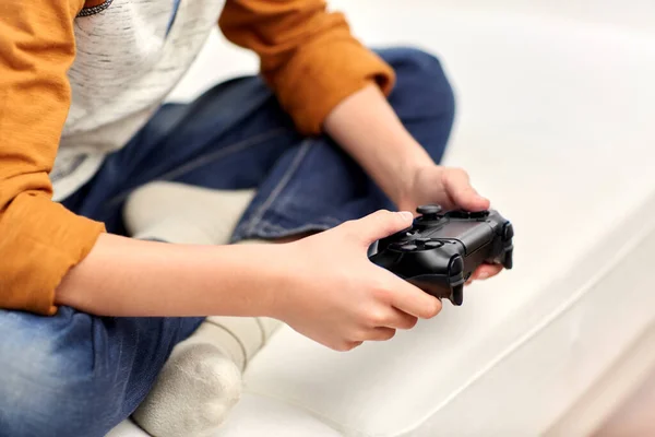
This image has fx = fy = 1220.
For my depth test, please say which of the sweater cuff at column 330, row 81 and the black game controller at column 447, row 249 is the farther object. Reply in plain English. The sweater cuff, it's more distant.
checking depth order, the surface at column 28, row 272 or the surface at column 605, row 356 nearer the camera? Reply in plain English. The surface at column 28, row 272 is in front.
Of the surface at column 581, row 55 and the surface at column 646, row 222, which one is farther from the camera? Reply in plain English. That would be the surface at column 581, row 55.
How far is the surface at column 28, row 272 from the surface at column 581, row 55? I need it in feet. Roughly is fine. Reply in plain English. Around 3 feet, point to point.
